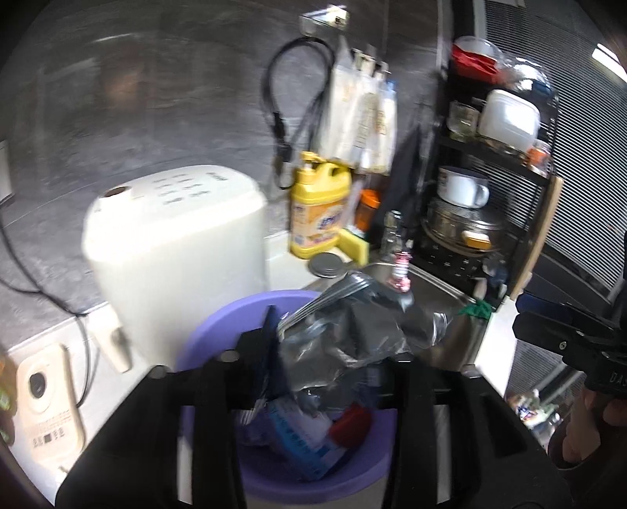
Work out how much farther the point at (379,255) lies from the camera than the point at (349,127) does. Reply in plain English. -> Something like 153 mm.
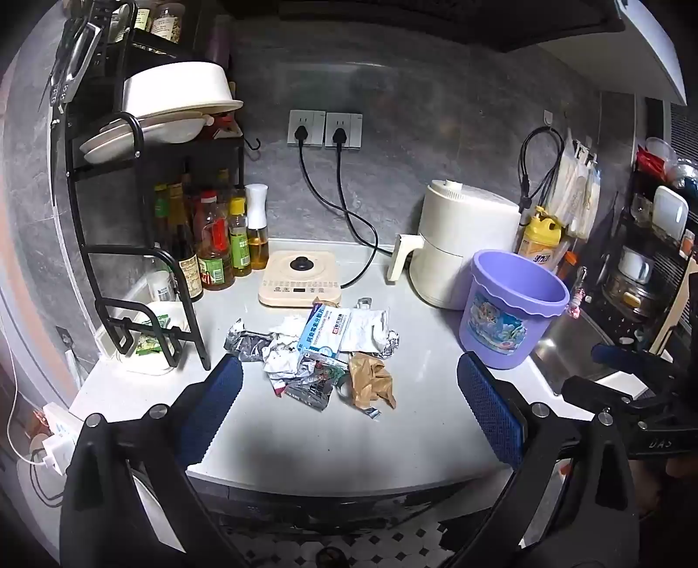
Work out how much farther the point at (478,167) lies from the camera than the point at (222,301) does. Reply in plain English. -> Something like 100 mm.
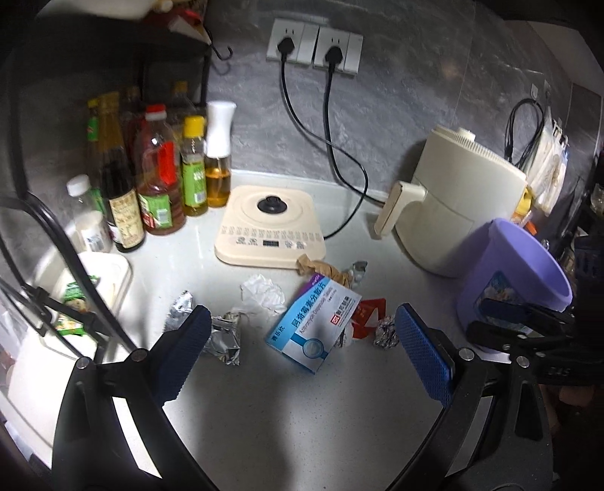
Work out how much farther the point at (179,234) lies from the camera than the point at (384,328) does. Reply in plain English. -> Something like 108 mm.
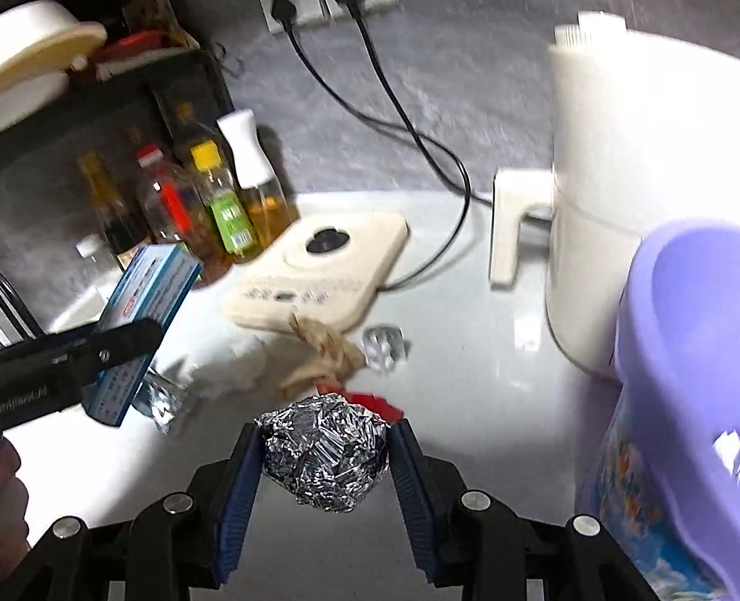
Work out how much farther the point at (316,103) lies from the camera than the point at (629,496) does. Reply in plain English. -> Something like 350 mm.
